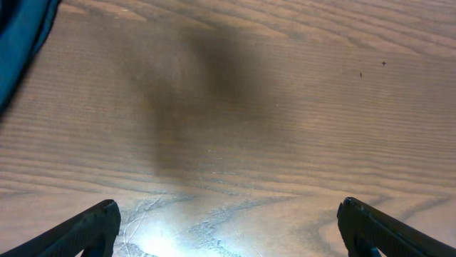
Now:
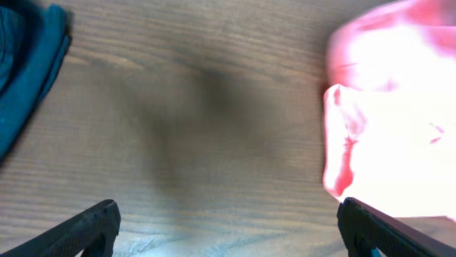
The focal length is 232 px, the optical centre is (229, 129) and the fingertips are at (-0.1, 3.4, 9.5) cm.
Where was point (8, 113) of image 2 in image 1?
[2, 64]
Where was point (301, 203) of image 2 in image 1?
[312, 167]
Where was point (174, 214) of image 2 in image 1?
[180, 174]
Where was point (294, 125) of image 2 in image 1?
[308, 86]
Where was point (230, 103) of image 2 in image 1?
[240, 60]
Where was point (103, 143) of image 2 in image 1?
[104, 100]
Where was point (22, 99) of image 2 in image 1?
[16, 50]
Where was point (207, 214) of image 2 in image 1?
[215, 175]
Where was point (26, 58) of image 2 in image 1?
[16, 3]
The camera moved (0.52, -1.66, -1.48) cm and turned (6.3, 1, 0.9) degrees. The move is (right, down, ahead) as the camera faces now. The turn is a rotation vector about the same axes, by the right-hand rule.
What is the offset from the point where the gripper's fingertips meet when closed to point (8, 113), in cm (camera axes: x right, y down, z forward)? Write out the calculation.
In image 1: (2, 64)
Lens distortion: small
Corrected for the turn = (2, 64) rotated by (-6.3, -1, -0.9) degrees = (-1, 93)
Parallax in y = 93 − 113 = -20 px
Pixels from centre = 93 − 129 = -36 px
Depth = (focal length × move down − pixels from centre × move ahead) / parallax = (232 × (-1.66) − (-36) × (-1.48)) / (-20) = (-385.12 − 53.28) / (-20) = -438.4 / (-20) = 21.9 cm
Right of the camera ≈ -21.2 cm
Down from the camera ≈ -1.5 cm
From the fingertips = (right, down, depth) − fingertips = (-21.2, -1.5, 21.9) − (-0.1, 3.4, 9.5) = (-21.1, -4.9, 12.4) cm
Would the fingertips close on that exact spot? no
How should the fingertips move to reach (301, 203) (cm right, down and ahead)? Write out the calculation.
In image 1: (312, 167)
Lens distortion: small
Corrected for the turn = (312, 167) rotated by (-6.3, -1, -0.9) degrees = (310, 192)
Parallax in y = 192 − 203 = -11 px
Pixels from centre = 192 − 129 = 63 px
Depth = (focal length × move down − pixels from centre × move ahead) / parallax = (232 × (-1.66) − 63 × (-1.48)) / (-11) = (-385.12 − (-93.24)) / (-11) = -291.88 / (-11) = 26.5 cm
Right of the camera = (x − centre x) × depth / focal length = (301 − 229) × 26.5 / 232 = 8.2 cm
Down from the camera = (y − centre y) × depth / focal length = (203 − 129) × 26.5 / 232 = 8.5 cm
From the fingertips = (right, down, depth) − fingertips = (8.2, 8.5, 26.5) − (-0.1, 3.4, 9.5) = (8.3, 5.1, 17.0) cm
Would the fingertips close on that exact spot? no
